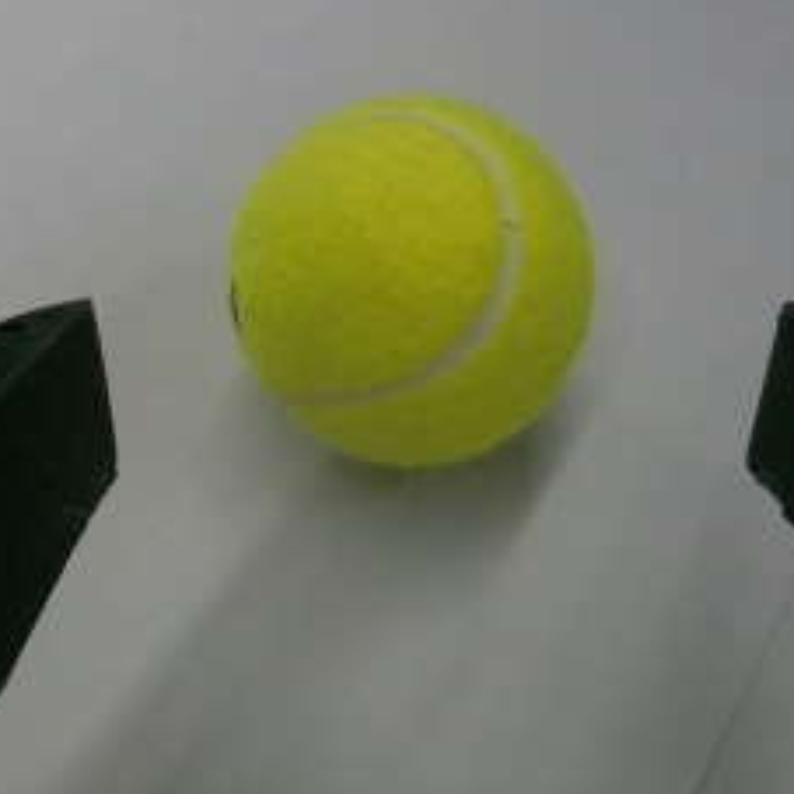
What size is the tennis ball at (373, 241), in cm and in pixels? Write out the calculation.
True size ~ 6.1 cm
Edge pixels: (282, 151), (542, 410)
Apparent size = sqrt((542 - 282)**2 + (410 - 151)**2) = 367 px
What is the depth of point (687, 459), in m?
0.17
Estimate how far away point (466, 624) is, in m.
0.14
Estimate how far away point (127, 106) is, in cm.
20.9
